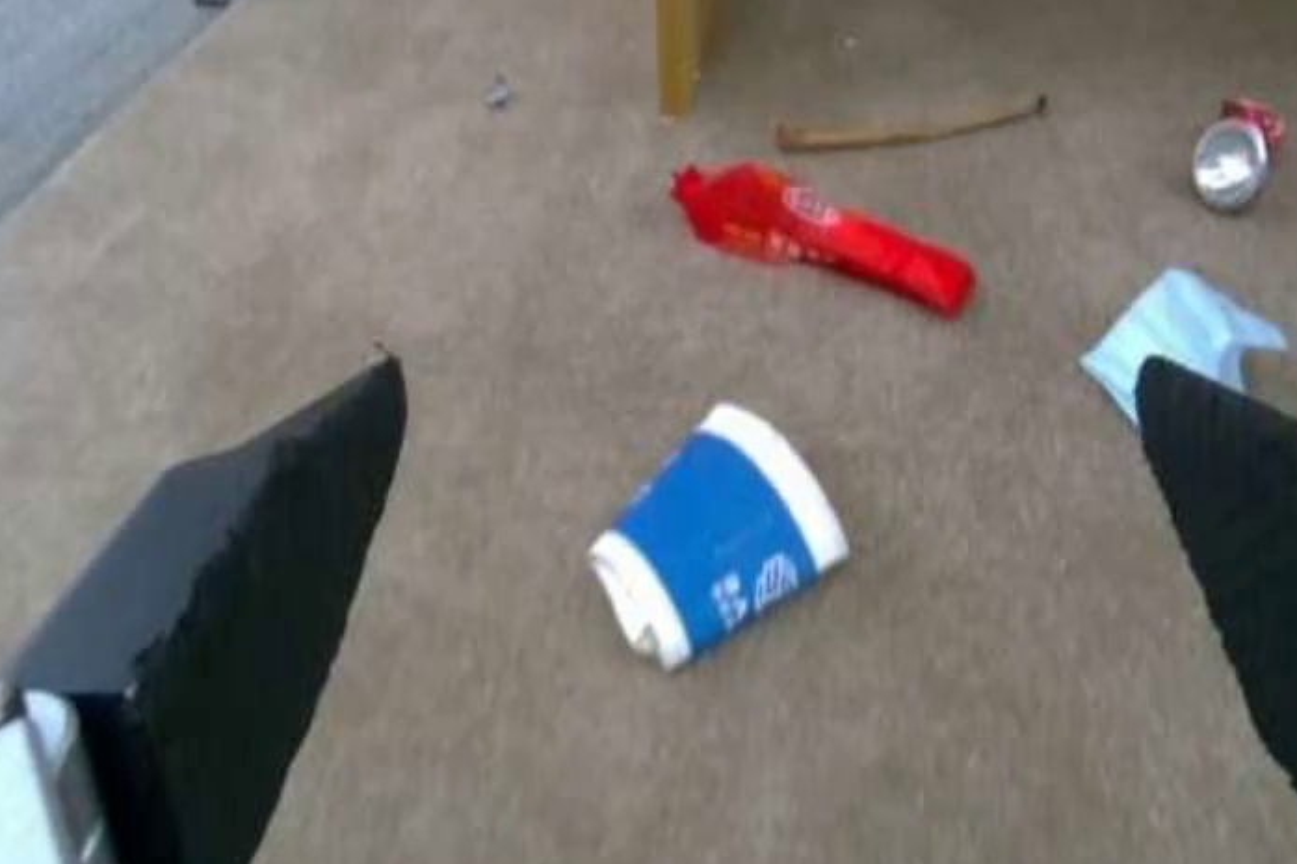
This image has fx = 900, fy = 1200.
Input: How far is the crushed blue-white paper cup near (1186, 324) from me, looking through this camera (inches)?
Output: 22.0 in
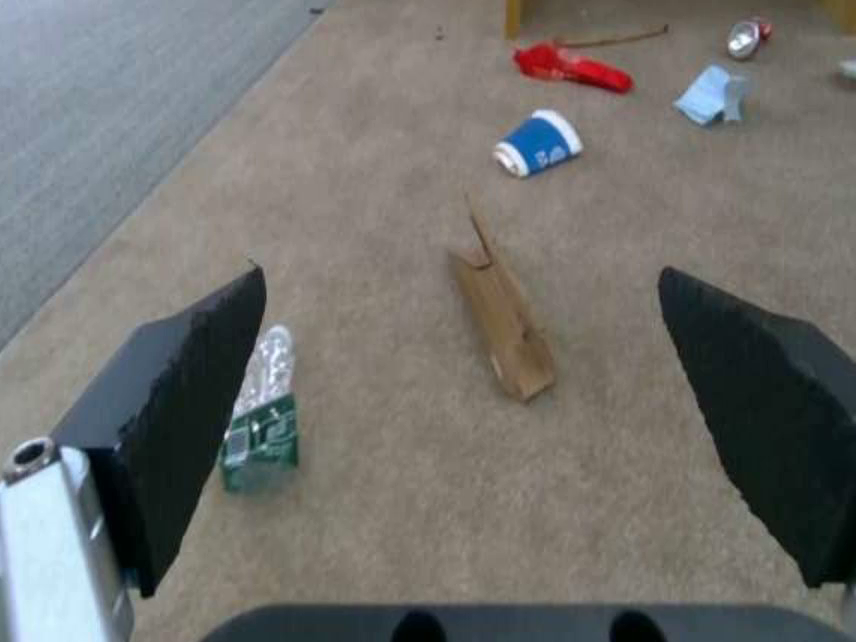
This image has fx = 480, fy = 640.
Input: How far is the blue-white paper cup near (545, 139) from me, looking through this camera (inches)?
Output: 30.2 in
